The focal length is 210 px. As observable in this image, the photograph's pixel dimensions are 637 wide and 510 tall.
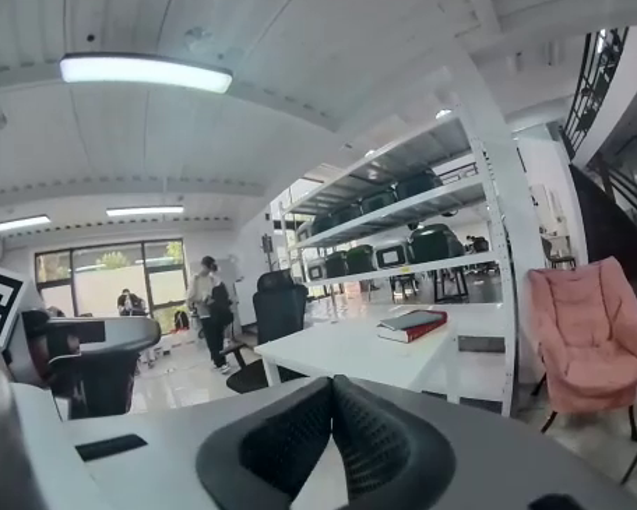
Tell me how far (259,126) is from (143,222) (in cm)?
393.3

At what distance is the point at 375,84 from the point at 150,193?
3.486 meters

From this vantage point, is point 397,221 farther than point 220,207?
No

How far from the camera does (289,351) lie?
35.18 inches

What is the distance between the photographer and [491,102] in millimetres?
1150

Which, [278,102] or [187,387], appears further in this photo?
[187,387]

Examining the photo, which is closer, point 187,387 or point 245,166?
point 187,387

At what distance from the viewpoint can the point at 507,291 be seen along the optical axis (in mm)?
886

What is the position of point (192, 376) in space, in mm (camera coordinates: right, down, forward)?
(-2035, 1876, 2787)

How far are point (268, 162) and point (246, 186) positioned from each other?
2.726 ft

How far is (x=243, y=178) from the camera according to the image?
3643 mm

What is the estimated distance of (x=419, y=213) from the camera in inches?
66.77

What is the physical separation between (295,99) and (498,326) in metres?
2.779

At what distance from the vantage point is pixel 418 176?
4.527 ft

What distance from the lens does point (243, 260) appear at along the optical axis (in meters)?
5.634

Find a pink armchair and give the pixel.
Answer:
(586, 333)

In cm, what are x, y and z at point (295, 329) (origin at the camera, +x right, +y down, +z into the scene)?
(-18.9, 59.1, 162.9)

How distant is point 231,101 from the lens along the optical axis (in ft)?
5.790
